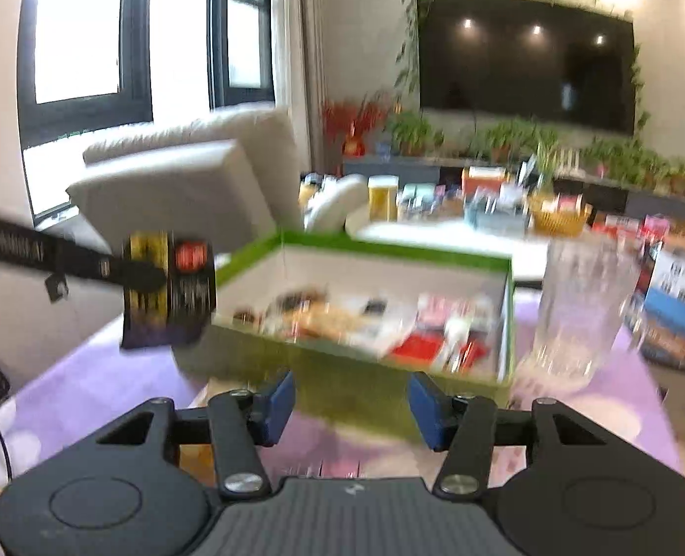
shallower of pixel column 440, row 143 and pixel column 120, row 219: Pixel column 120, row 219.
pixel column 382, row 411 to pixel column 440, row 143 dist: 2427 mm.
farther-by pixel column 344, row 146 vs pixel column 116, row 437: 2433 mm.
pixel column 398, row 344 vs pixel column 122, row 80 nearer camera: Pixel column 398, row 344.
